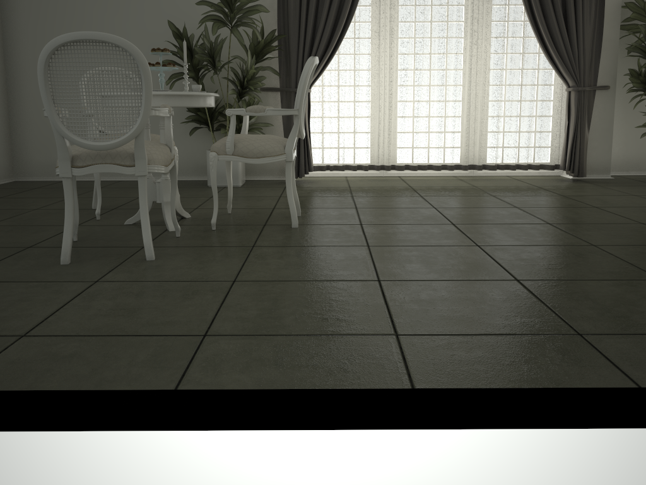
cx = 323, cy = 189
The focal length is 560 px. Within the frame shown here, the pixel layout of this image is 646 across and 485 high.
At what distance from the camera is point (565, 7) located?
5.58 m

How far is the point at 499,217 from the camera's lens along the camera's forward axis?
3765 mm

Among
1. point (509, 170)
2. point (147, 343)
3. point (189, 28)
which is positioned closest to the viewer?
point (147, 343)

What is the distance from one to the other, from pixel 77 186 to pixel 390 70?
132 inches

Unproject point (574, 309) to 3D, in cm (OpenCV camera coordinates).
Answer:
(90, 43, 200)

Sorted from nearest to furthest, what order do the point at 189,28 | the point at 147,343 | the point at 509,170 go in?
1. the point at 147,343
2. the point at 189,28
3. the point at 509,170

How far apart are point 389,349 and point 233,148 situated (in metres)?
1.96

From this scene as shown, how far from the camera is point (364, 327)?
185 centimetres

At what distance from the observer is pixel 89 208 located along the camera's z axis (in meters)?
4.19

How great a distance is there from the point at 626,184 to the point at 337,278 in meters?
4.27

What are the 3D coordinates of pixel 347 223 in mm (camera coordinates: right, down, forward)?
(160, 218, 3574)

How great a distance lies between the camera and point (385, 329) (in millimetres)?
1826

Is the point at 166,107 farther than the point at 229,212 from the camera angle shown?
No

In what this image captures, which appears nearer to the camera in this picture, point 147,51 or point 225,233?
point 225,233

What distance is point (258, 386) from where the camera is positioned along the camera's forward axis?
4.77 ft

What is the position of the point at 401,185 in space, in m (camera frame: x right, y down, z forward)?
(0.76, -0.04, 5.41)

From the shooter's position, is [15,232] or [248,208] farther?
[248,208]

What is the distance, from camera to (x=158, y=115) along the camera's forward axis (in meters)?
2.67

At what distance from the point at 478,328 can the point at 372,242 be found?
4.11 ft

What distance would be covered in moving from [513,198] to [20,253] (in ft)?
11.7

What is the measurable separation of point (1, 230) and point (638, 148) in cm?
621

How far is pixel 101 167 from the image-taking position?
263cm

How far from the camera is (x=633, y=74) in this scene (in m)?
5.71
